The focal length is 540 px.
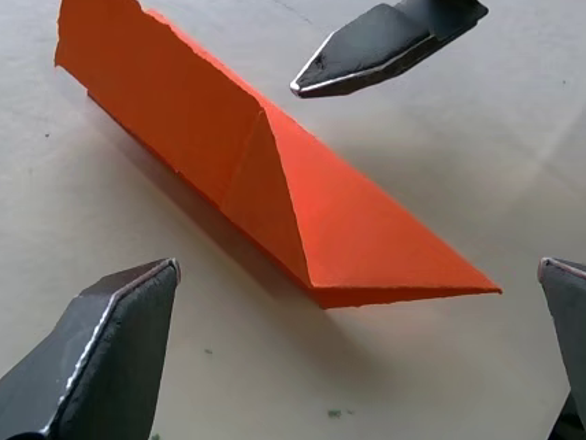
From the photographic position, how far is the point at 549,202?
0.722 ft

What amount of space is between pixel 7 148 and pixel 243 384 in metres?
0.104

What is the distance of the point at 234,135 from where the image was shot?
0.504ft

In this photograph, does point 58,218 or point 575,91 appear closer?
point 58,218

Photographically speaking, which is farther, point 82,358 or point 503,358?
point 503,358

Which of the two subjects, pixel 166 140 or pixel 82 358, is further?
pixel 166 140

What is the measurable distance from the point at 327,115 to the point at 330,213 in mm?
77

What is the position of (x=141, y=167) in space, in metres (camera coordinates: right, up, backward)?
(-0.049, 0.017, -0.181)

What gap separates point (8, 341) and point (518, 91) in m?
0.236

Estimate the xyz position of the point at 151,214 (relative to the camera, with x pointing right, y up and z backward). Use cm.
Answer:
(-4.4, 0.2, -17.2)

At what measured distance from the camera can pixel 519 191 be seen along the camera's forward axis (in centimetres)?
22.0

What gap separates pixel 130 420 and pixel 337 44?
0.157 metres

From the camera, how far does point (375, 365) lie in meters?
0.161

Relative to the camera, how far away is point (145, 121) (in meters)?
0.169

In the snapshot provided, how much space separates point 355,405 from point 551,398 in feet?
0.224

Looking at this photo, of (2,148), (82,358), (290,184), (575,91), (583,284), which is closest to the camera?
(82,358)

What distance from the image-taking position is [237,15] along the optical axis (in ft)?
0.781

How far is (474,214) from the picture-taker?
0.206 metres

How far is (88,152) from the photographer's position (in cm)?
17.9

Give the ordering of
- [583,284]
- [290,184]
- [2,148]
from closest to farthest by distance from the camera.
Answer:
[583,284]
[290,184]
[2,148]

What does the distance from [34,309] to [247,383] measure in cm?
6.0

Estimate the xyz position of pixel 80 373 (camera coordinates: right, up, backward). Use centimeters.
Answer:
(-2.5, -1.8, -6.5)

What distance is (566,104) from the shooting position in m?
0.262
